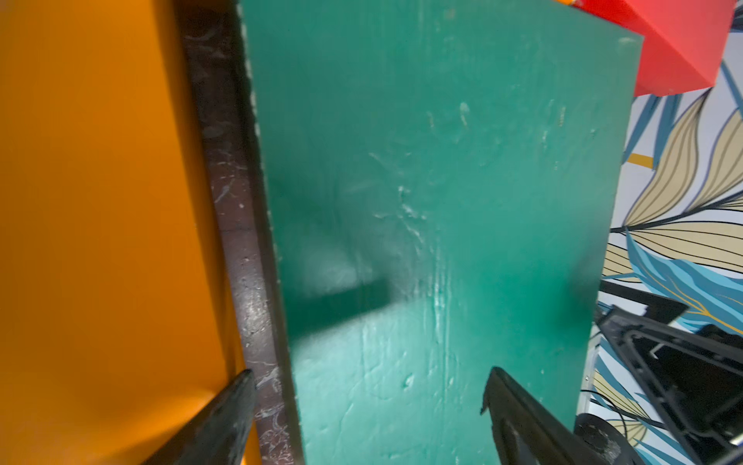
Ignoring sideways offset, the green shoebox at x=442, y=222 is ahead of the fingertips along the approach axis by forty-six millimetres.
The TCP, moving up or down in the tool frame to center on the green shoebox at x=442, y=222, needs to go thirty-eight millimetres up.
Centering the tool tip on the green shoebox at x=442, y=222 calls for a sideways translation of thirty-three millimetres to the right.
